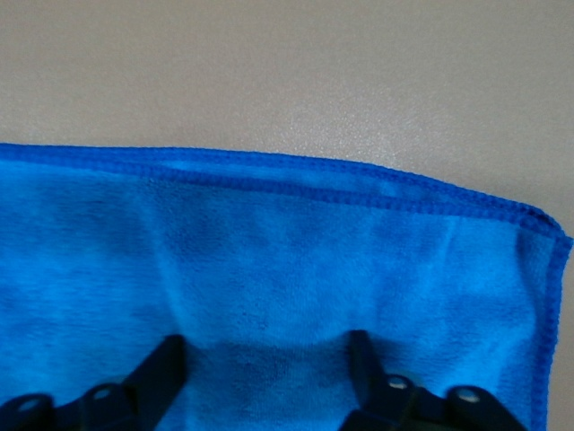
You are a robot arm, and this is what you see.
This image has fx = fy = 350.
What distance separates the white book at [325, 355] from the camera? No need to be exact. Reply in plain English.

I can't see the white book here.

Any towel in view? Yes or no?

yes

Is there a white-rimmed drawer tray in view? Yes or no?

no

